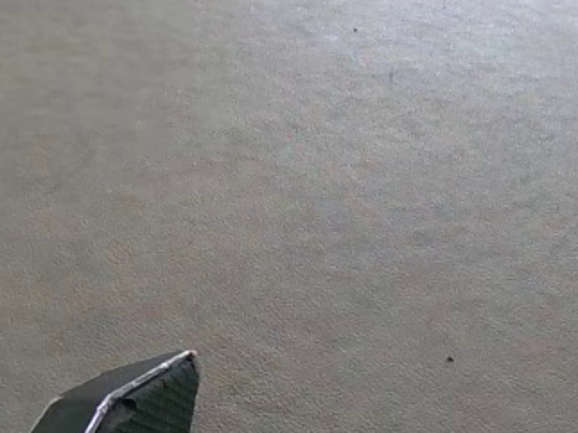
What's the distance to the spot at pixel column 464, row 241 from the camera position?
12.7 centimeters
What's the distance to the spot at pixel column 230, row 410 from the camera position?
10.6 centimeters
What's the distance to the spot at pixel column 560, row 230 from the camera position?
12.7 centimeters
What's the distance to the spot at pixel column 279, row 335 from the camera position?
11.5 centimeters
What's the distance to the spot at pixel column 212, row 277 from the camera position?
12.5 centimeters
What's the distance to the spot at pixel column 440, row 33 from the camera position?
18.4 centimeters
